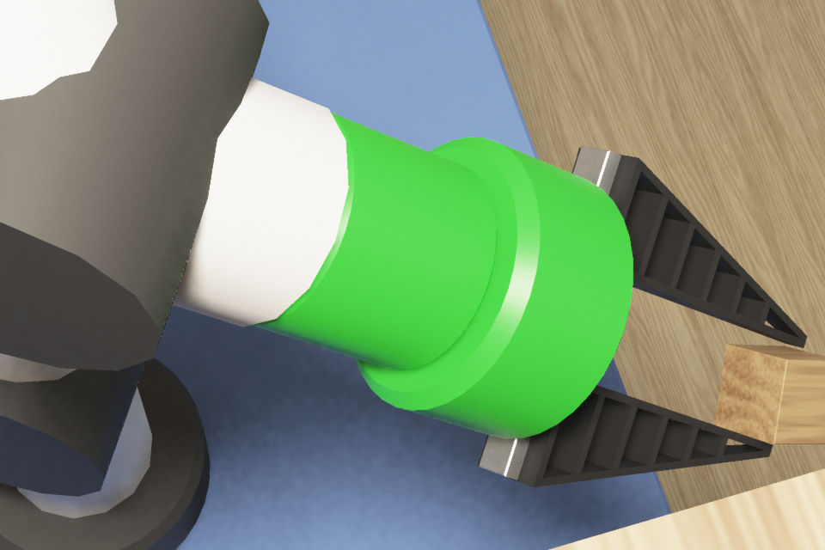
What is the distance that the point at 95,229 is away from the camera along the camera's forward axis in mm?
513

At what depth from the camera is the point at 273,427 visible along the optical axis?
40.49 inches

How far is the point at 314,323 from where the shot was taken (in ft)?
1.96

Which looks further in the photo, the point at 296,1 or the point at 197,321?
the point at 296,1

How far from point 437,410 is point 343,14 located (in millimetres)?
530

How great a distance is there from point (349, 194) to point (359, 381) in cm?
46.2

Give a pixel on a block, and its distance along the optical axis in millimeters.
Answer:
[773, 394], 720 millimeters

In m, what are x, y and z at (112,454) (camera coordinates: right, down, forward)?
(-0.119, 0.071, 0.868)

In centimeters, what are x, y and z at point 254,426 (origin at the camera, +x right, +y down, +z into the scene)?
(-7.4, 7.1, 102.9)

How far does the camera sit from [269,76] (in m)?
1.11

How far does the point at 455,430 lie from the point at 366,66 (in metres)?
0.20

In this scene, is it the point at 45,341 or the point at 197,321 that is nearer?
the point at 45,341

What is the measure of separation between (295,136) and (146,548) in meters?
0.44

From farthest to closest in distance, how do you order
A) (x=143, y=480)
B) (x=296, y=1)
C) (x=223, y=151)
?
(x=296, y=1)
(x=143, y=480)
(x=223, y=151)

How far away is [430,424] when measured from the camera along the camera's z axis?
3.375 ft

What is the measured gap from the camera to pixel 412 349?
61.5cm

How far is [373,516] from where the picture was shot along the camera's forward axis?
1009 mm

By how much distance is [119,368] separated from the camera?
0.57 m
